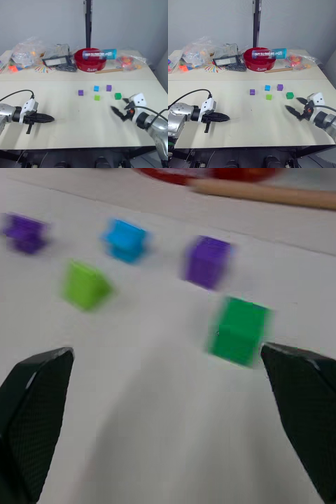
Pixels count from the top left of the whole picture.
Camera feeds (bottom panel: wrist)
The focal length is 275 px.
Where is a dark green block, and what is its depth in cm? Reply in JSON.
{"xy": [238, 329], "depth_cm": 16.4}
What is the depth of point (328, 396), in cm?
6.6
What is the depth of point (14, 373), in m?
0.071
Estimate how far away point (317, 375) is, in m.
0.069
